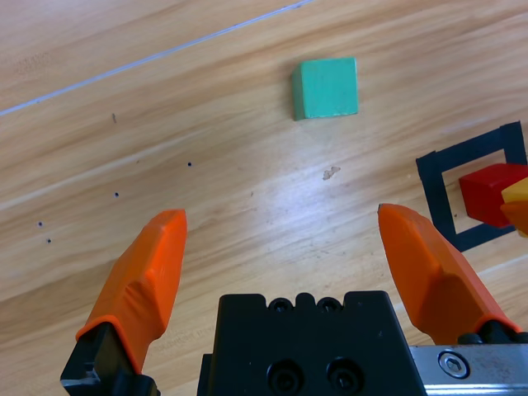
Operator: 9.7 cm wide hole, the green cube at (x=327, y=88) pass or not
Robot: yes
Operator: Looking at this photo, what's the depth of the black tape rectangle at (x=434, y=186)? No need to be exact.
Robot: It's about 30 cm away.
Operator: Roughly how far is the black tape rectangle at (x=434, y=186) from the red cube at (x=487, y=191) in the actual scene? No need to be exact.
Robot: approx 4 cm
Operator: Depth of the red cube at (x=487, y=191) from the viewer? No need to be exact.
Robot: Estimated at 27 cm.
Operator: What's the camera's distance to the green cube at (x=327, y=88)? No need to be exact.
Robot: Roughly 23 cm from the viewpoint.
